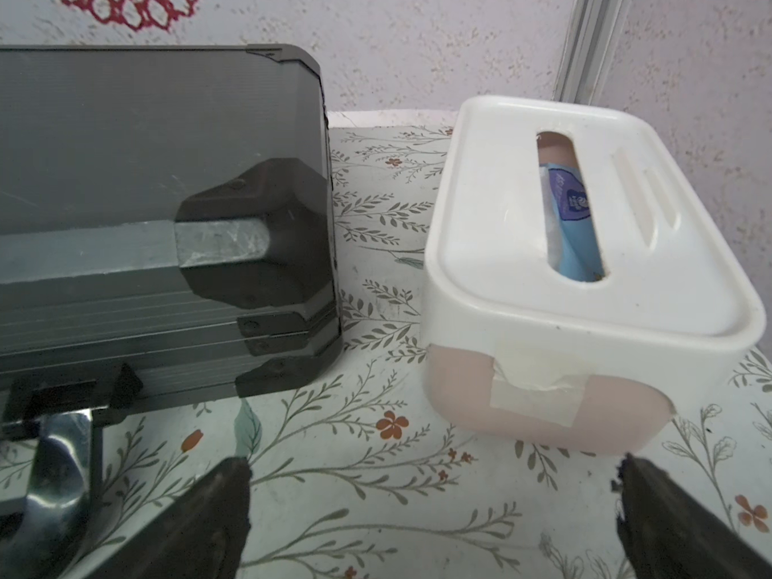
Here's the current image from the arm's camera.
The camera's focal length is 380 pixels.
**What's the z-distance of the blue packet seen at (556, 175) from the camera?**
around 21.6 cm

**pointing at the blue packet seen at (556, 175): required horizontal and vertical move**
6.6 cm to the right, 3.3 cm up

